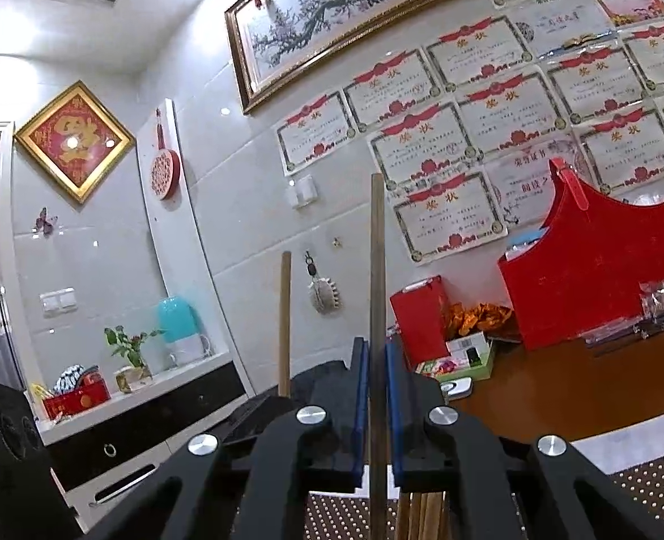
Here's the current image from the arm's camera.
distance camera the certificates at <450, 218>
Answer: about 882 millimeters
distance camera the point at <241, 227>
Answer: about 1276 millimeters
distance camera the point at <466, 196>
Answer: about 850 millimeters
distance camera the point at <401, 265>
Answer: about 973 millimeters
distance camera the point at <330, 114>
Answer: about 1019 millimeters
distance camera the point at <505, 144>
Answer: about 774 millimeters
